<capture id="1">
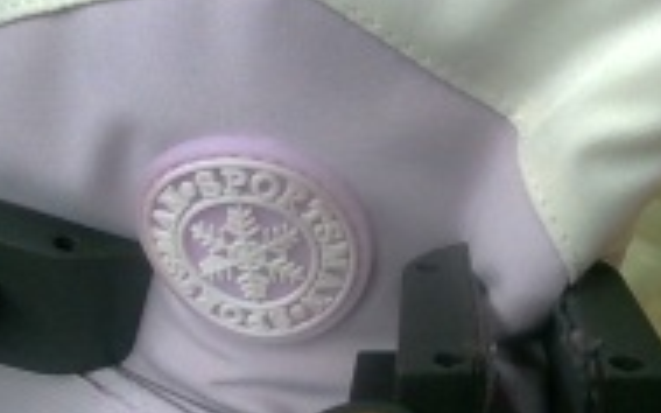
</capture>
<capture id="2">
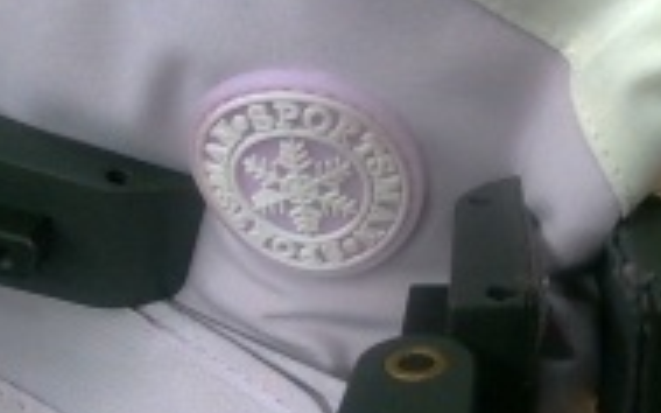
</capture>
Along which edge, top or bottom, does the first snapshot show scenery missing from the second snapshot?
Top
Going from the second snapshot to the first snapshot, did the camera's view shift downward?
No
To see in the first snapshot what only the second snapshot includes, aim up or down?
Down
